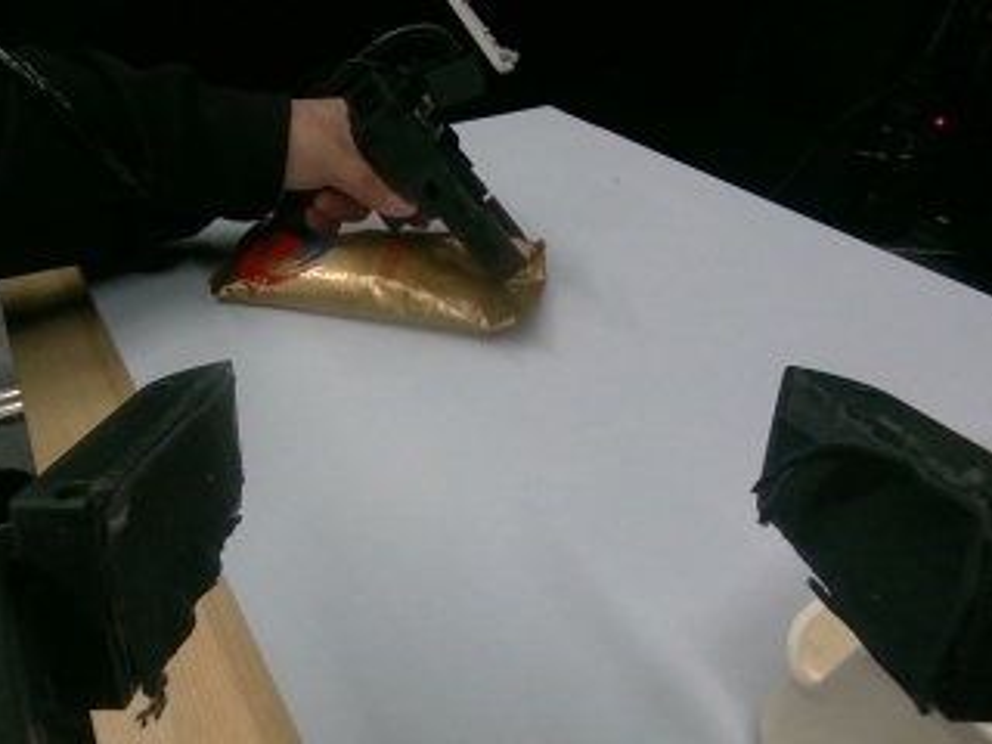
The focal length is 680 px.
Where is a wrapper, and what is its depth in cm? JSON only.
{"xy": [373, 274], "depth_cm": 39.1}
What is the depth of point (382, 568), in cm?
26.3
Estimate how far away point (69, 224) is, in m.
0.363
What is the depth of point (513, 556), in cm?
26.9
